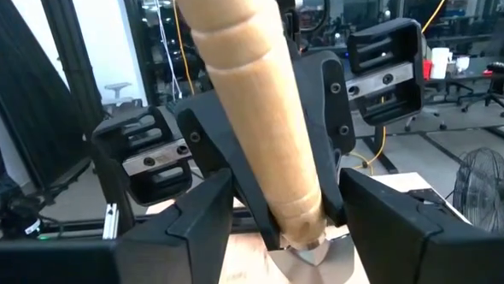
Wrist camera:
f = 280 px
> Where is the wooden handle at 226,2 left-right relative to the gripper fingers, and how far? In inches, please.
Best guess: 0.7 in to the left.
